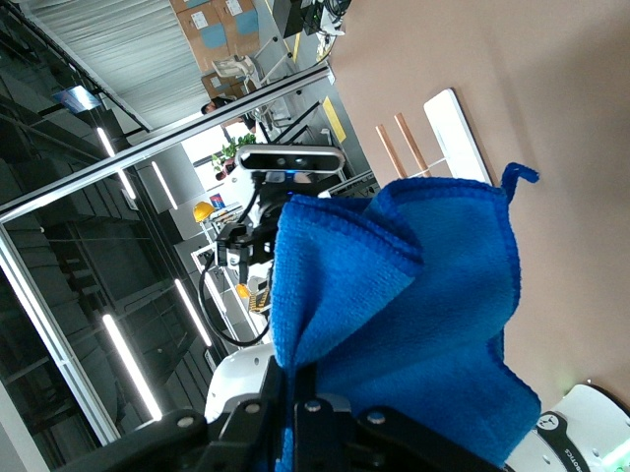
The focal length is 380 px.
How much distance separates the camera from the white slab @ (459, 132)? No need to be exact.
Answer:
30 inches.
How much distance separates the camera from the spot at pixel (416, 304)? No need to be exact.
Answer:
6 inches.
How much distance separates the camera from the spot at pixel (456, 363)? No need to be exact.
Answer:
6 inches.
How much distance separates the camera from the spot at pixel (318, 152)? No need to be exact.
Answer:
15 inches.
